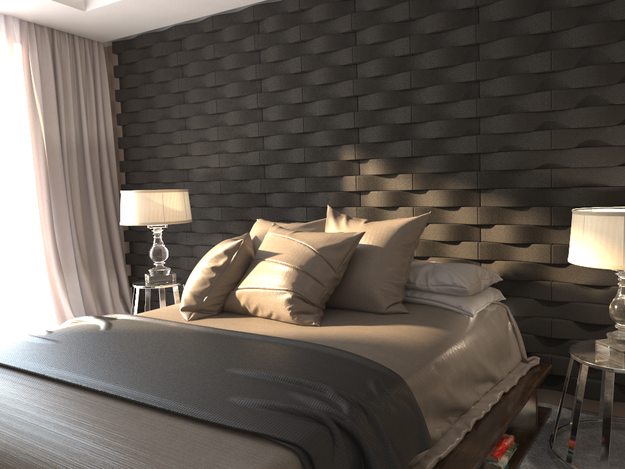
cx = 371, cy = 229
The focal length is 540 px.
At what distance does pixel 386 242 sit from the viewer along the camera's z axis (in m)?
2.63

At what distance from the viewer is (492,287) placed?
9.58 ft

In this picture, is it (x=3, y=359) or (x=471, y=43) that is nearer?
(x=3, y=359)

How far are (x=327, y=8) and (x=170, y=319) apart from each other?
212 centimetres

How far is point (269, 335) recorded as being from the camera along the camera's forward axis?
2.24 meters

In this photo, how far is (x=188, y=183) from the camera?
13.7 ft

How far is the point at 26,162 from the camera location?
12.9 ft

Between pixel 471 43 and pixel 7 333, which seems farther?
pixel 7 333

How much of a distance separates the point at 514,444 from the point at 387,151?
5.86 ft

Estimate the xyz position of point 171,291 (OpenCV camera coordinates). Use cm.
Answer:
(-166, 52, 445)

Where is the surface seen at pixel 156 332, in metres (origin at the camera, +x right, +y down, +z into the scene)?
(-0.91, 0.44, 2.26)

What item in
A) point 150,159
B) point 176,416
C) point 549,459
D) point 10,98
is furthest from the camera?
point 150,159

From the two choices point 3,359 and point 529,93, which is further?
point 529,93

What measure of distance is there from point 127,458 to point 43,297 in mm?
3203

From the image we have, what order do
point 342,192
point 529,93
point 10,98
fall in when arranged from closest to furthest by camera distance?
point 529,93
point 342,192
point 10,98

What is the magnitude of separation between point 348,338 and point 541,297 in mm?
1226

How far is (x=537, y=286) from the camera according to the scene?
2.88 meters

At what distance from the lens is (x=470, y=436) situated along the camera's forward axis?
206 centimetres

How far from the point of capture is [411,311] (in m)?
2.58

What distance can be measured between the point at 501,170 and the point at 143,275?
10.5 feet

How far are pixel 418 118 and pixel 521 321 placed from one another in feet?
4.26

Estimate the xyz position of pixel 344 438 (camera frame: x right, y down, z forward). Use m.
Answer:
(-0.07, 0.58, 1.47)

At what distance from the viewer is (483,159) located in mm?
3009
